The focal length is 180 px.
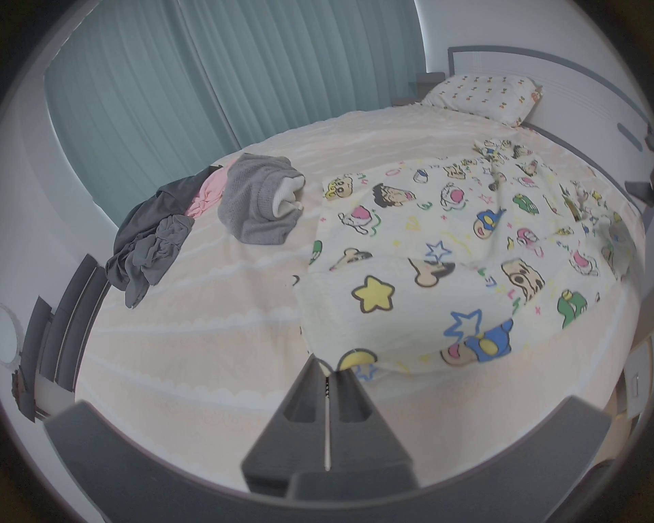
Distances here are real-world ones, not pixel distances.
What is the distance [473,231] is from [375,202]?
121 mm

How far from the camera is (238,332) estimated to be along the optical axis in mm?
159

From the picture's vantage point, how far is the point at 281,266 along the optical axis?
0.204 m

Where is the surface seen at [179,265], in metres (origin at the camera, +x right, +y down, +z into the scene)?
(-0.275, 0.007, 0.274)

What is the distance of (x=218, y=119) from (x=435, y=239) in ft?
5.082

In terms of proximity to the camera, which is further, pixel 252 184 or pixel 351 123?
pixel 351 123

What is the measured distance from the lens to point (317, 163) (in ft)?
1.291

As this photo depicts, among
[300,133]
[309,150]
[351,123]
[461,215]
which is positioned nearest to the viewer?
[461,215]

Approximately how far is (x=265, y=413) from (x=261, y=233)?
0.696 ft

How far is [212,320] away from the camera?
177 mm

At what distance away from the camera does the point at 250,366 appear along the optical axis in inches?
5.26

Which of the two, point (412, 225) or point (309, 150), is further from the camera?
point (309, 150)

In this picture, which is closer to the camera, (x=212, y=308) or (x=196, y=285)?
(x=212, y=308)

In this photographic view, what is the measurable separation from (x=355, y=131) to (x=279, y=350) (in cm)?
68.6

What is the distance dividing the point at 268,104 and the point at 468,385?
1.596 m

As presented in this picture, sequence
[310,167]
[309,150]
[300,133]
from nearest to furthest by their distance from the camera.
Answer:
[310,167] → [309,150] → [300,133]

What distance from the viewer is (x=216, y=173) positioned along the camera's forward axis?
1.396 feet

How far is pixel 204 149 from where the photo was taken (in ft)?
3.470

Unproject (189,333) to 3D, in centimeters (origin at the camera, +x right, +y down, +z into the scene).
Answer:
(-16.6, 8.8, 17.2)

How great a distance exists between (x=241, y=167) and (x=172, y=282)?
8.99 inches

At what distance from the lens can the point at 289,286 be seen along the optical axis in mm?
182

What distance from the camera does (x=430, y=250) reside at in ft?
0.536

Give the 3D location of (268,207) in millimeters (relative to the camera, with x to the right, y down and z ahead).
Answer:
(-75, -72, 221)
